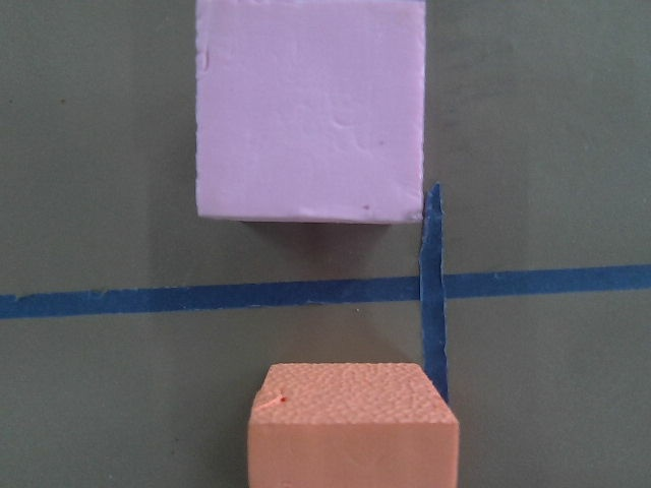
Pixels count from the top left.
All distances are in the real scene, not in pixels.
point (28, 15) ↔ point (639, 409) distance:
0.290 meters
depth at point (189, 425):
0.191 meters
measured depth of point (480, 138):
0.188 meters
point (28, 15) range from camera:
0.185 meters
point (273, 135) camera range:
0.129 meters
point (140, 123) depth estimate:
0.187 meters
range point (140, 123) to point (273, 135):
0.084 meters
